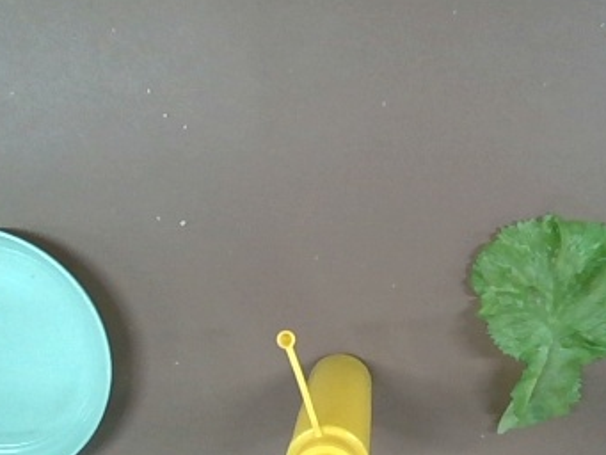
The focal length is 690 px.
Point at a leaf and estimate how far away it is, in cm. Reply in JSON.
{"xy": [555, 288], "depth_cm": 50.0}
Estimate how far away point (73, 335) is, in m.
0.51
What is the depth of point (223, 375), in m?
0.52
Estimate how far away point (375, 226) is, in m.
0.50
